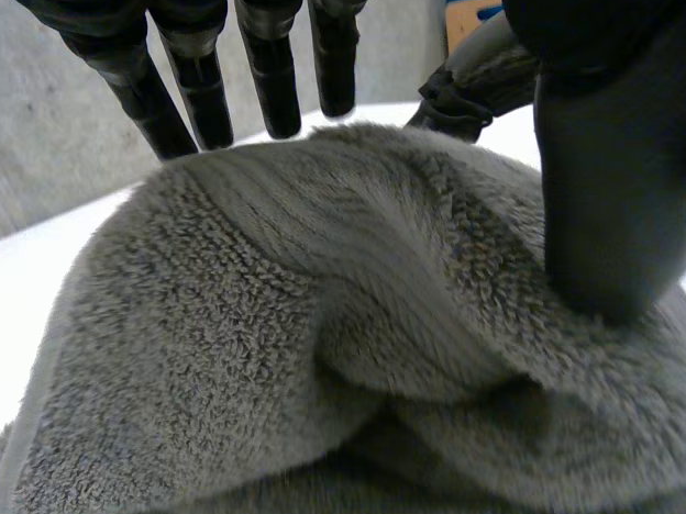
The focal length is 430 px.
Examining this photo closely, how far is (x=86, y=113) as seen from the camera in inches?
26.01

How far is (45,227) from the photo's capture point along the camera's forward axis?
60.7cm

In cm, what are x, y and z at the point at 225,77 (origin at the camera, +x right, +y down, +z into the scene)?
(-22.1, -33.9, 81.4)

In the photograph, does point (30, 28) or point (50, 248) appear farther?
point (30, 28)

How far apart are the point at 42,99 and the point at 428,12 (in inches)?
39.45

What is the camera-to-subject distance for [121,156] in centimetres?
70.8

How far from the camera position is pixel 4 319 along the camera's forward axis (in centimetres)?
36.6

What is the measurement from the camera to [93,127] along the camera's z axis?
0.672 metres

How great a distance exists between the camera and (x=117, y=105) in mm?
689

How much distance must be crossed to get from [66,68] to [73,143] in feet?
0.349

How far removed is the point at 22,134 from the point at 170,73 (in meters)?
0.248

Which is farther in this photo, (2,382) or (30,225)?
(30,225)

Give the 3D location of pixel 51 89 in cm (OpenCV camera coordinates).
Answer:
(-42.3, -24.3, 62.3)

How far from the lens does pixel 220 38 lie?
2.593ft

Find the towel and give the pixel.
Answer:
[267,325]

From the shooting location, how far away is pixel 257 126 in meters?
0.887

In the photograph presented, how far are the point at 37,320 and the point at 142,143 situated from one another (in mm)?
459

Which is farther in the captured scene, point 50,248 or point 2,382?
point 50,248
